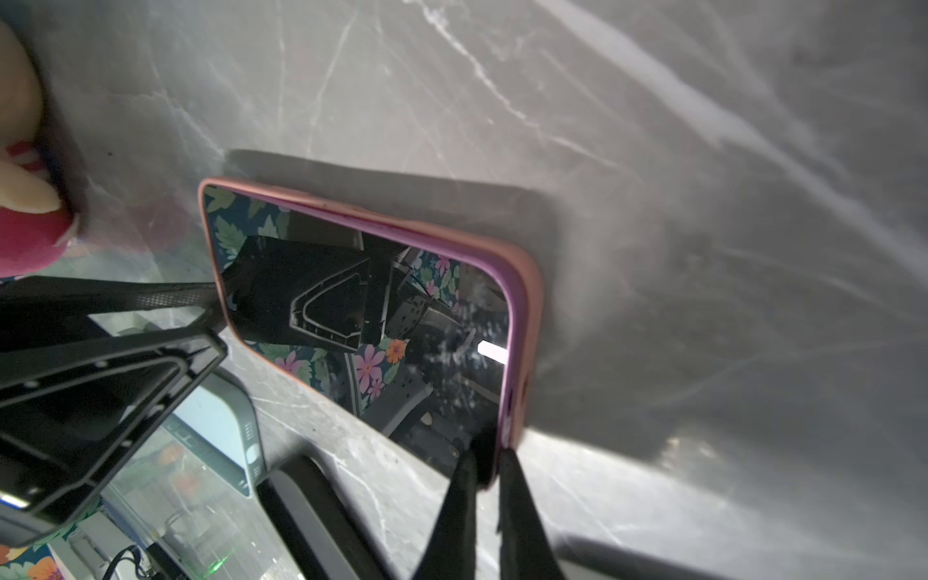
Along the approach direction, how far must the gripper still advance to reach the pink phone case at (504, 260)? Around 0.016 meters to go.
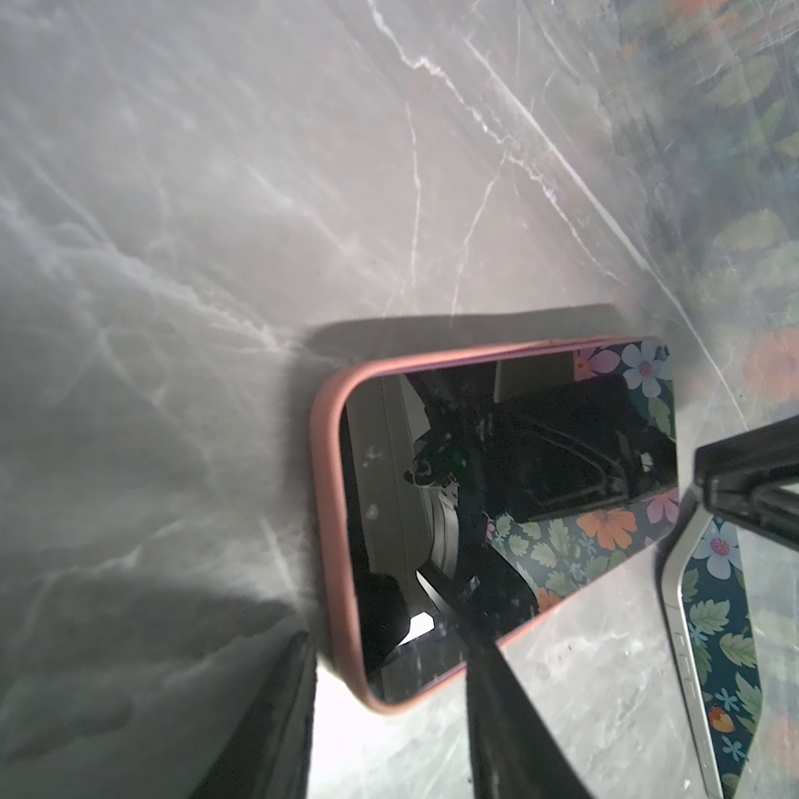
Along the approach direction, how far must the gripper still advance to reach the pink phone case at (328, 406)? Around 0.024 meters to go.
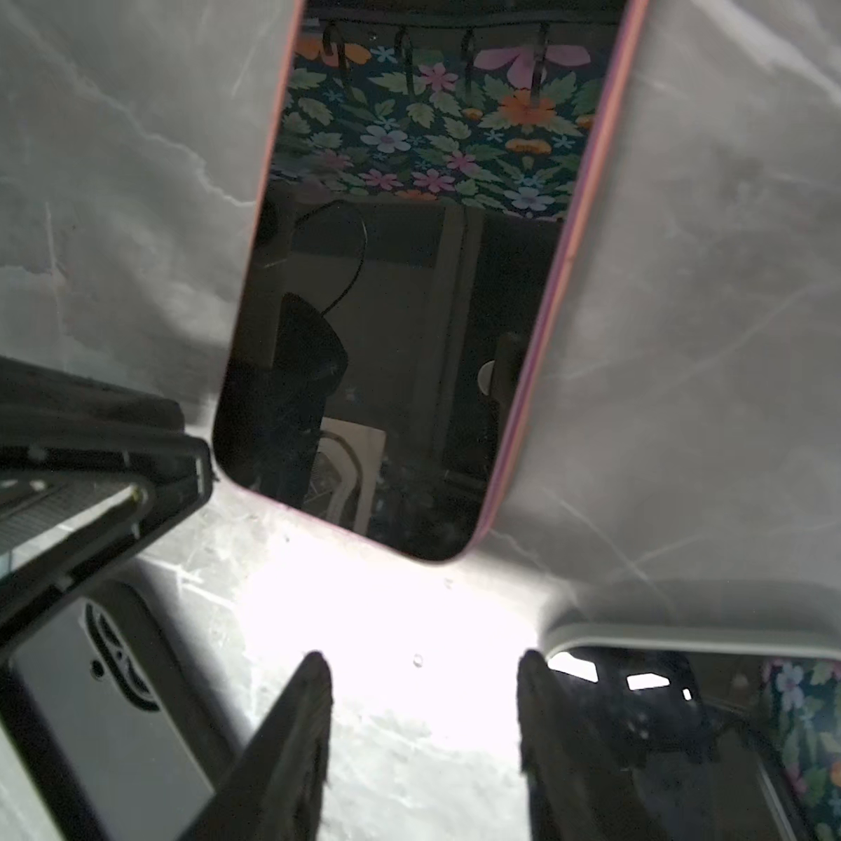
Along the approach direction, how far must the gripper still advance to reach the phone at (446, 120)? Around 0.069 meters to go.
